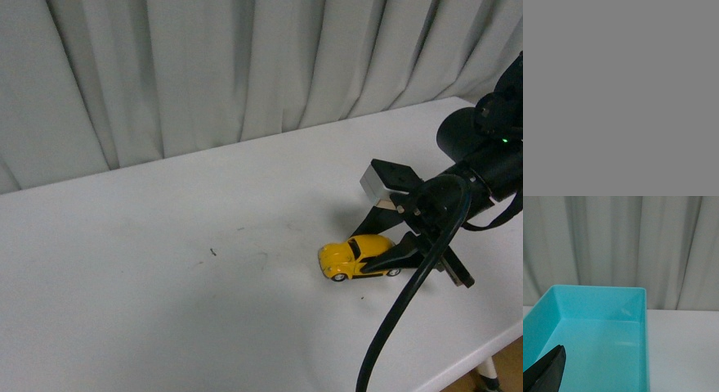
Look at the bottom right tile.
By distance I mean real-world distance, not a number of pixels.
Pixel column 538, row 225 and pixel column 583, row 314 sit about 247 millimeters from each other.
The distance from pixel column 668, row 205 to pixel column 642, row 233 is 80 millimeters.
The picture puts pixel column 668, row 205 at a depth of 449 millimeters.
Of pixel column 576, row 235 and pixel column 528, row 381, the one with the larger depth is pixel column 576, row 235.
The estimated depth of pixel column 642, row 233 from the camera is 479 millimeters.
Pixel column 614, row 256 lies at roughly 517 millimeters from the camera.
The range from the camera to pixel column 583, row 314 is 547 millimeters.
